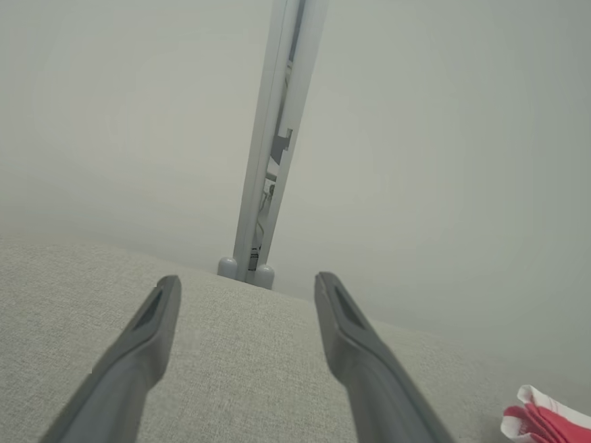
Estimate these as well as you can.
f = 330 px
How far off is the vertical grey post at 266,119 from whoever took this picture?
approximately 56.3 centimeters
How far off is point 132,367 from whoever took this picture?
approximately 6.5 centimeters
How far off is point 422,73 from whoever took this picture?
approximately 52.1 centimeters
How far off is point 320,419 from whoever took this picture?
approximately 21.9 centimeters
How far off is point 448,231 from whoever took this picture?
approximately 59.0 centimeters
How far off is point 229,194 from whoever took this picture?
approximately 60.6 centimeters
